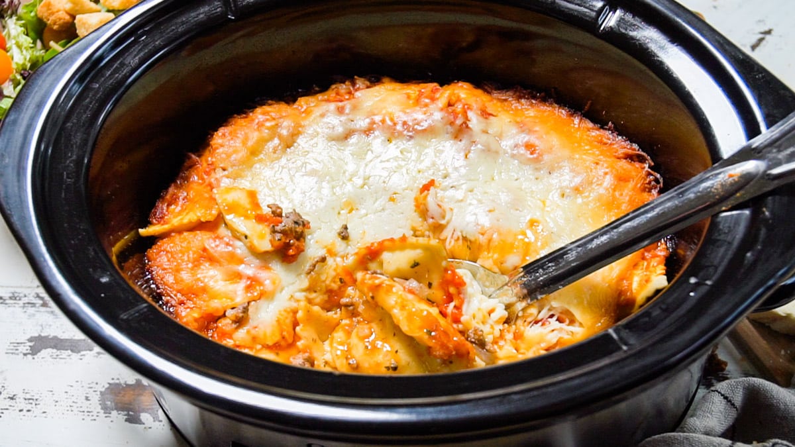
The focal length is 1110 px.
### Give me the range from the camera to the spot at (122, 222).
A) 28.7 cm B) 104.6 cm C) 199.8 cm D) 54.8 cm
D

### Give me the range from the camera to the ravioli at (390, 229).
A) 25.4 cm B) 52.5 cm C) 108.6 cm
B

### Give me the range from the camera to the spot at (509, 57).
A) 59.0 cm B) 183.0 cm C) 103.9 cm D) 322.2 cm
A

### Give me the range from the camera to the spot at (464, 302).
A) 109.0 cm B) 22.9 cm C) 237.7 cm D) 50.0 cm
D

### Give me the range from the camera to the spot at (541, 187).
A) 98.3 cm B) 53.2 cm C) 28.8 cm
B

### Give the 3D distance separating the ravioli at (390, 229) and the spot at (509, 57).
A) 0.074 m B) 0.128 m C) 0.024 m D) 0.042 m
B

